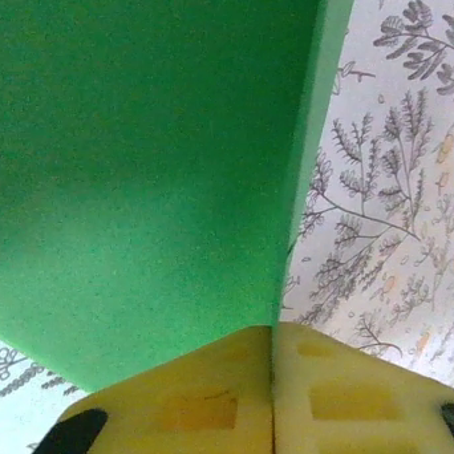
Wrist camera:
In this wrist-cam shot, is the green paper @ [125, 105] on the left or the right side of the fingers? left
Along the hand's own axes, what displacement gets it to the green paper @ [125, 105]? 2.7 cm left, 3.9 cm up, 2.0 cm forward
